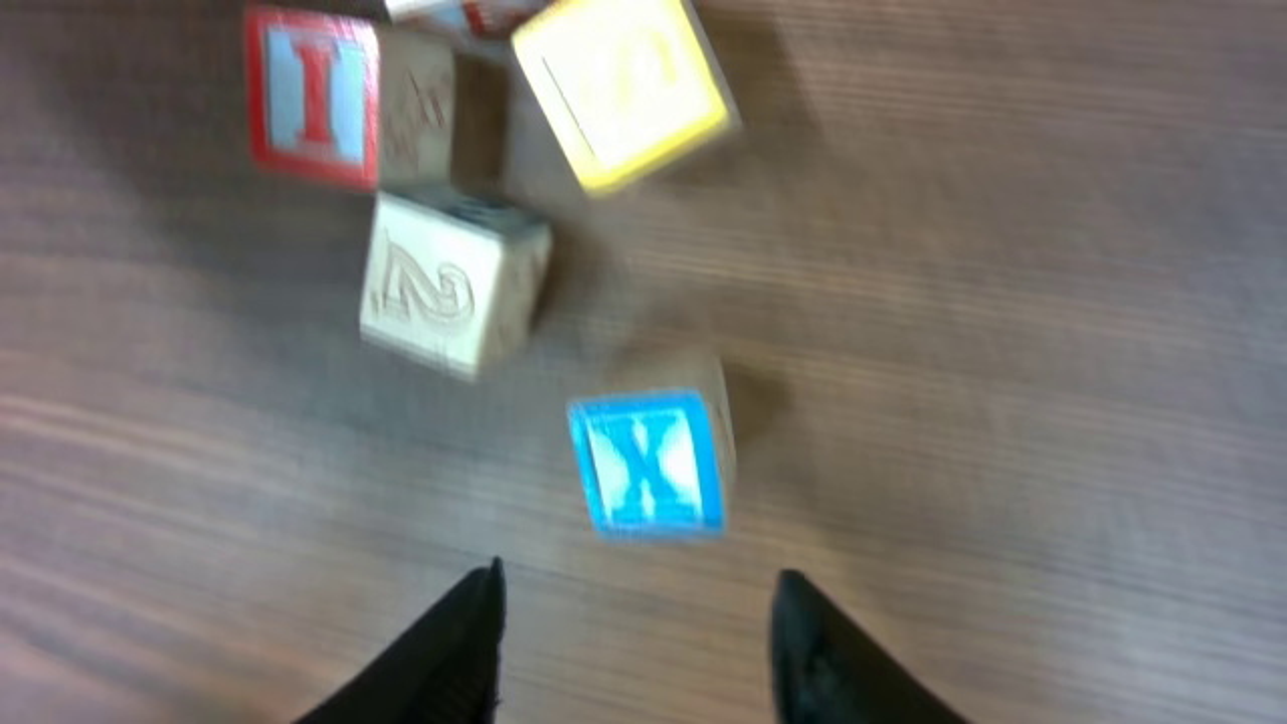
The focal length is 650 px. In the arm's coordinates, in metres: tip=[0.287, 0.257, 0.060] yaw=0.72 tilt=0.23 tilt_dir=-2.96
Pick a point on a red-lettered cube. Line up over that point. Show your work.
Red-lettered cube: at (350, 81)
Going straight down, the gripper lands at: (680, 467)
Error right in the picture ≈ -0.066 m
Error up in the picture ≈ 0.075 m
Picture right, in the arm's axes = (cos(yaw), sin(yaw)) = (cos(0.72), sin(0.72)) = (0.752, 0.659)
Picture up, in the arm's axes = (-sin(yaw), cos(yaw)) = (-0.659, 0.752)
Move = error right · picture right + error up · picture up = -0.066 · (0.752, 0.659) + 0.075 · (-0.659, 0.752) = (-0.099, 0.013) m
Target = tip + move = (0.287, 0.257) + (-0.099, 0.013) = (0.188, 0.270) m
Length of the move = √((-0.099)² + 0.013²) = 0.100 m
Lined up to begin with (within 0.02 m)? 0.100 ≥ 0.02, so no
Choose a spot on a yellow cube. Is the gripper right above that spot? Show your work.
Yellow cube: at (614, 53)
Going straight down, the gripper lands at: (680, 467)
Error right in the picture ≈ -0.014 m
Error up in the picture ≈ 0.078 m
Picture right, in the arm's axes = (cos(yaw), sin(yaw)) = (cos(0.72), sin(0.72)) = (0.752, 0.659)
Picture up, in the arm's axes = (-sin(yaw), cos(yaw)) = (-0.659, 0.752)
Move = error right · picture right + error up · picture up = -0.014 · (0.752, 0.659) + 0.078 · (-0.659, 0.752) = (-0.062, 0.049) m
Target = tip + move = (0.287, 0.257) + (-0.062, 0.049) = (0.225, 0.306) m
Length of the move = √((-0.062)² + 0.049²) = 0.079 m
Lined up (within 0.02 m)? 0.079 ≥ 0.02, so no
